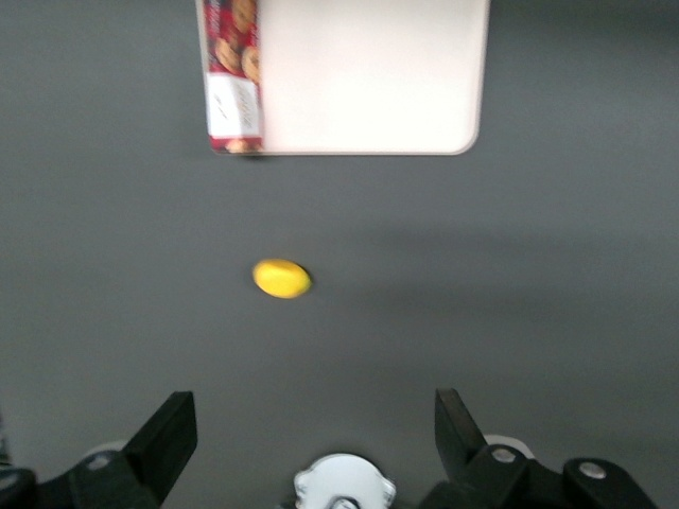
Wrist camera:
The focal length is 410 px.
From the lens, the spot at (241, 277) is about 63.4 centimeters away.
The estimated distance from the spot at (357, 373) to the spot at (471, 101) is 45.0 centimeters.
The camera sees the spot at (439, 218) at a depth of 60.4 centimeters.
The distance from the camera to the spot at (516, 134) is 56.9 centimeters.
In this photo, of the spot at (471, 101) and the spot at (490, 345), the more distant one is the spot at (490, 345).
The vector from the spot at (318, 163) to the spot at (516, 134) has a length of 27.8 centimeters.
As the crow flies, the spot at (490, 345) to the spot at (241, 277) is 41.0 centimeters.
